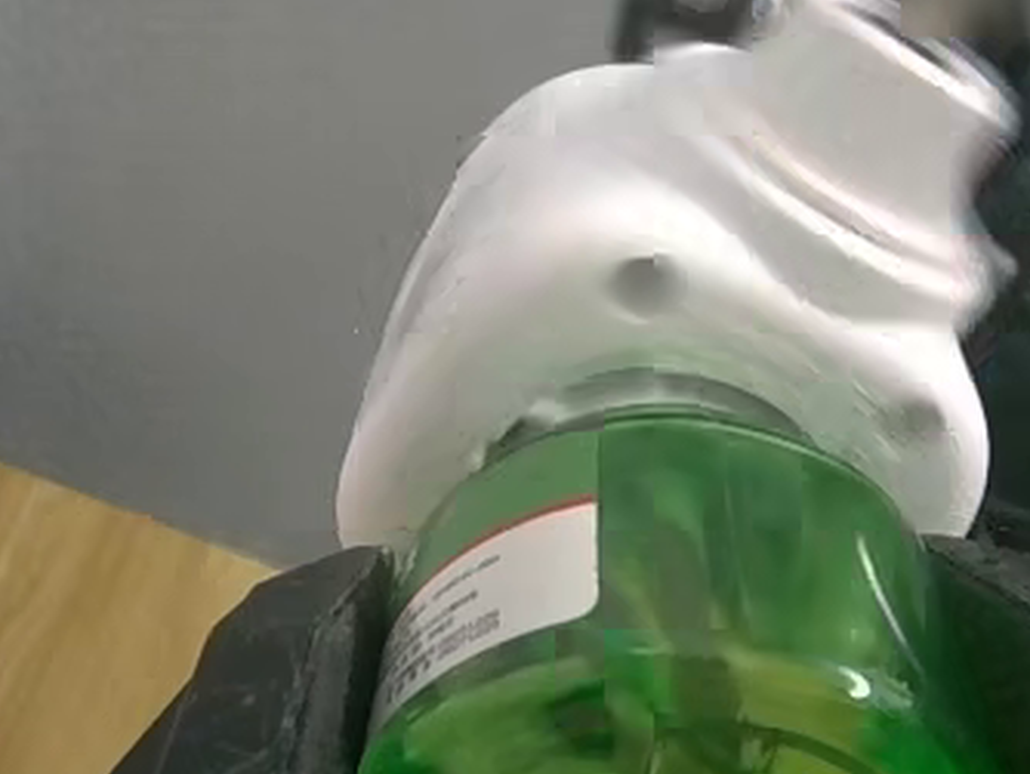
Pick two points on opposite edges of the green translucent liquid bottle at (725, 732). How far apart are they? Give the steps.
Real size ≈ 3.7 cm
Opposite edges: (371, 732), (969, 732)
Size in pixels = 969 − 371 = 598 px
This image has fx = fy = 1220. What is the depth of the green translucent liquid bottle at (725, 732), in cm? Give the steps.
Distance from the camera = focal length × real size / size in pixels = 1220 × 3.7 / 598 = 7.5 cm
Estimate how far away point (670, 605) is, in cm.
7.4
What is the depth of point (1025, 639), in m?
0.076
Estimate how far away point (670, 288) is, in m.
0.100
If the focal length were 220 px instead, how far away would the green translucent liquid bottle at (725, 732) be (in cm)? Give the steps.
Distance from the camera = focal length × real size / size in pixels = 220 × 3.7 / 598 = 1.4 cm
